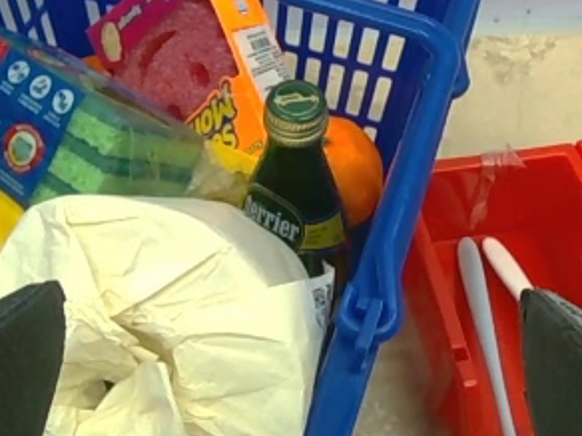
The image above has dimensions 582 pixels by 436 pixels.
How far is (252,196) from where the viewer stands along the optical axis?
37.0cm

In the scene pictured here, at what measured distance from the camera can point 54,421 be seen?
0.764 ft

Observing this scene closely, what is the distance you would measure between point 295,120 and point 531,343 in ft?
0.68

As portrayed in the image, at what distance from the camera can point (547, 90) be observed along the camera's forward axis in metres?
0.60

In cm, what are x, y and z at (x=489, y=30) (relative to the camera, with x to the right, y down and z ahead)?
(16.9, -15.9, 64.6)

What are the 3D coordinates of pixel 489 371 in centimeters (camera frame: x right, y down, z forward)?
(10.9, 8.3, 42.3)

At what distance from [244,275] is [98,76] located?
21.3 cm

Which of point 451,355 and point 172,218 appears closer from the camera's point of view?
point 172,218

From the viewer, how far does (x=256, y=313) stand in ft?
0.77

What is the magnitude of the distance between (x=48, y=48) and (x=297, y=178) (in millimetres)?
161

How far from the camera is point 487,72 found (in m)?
0.61

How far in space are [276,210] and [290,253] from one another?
48 millimetres

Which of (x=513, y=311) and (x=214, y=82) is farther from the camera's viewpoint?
(x=513, y=311)

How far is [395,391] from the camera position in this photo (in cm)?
45.5

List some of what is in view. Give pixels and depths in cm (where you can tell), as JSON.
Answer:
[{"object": "crumpled white bag", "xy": [180, 353], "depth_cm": 23.2}, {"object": "red bin", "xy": [449, 293]}, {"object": "green bottle", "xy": [293, 194], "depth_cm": 35.9}]

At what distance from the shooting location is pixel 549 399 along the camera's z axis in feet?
0.42

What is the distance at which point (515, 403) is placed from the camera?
428 mm

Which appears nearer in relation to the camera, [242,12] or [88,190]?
[88,190]
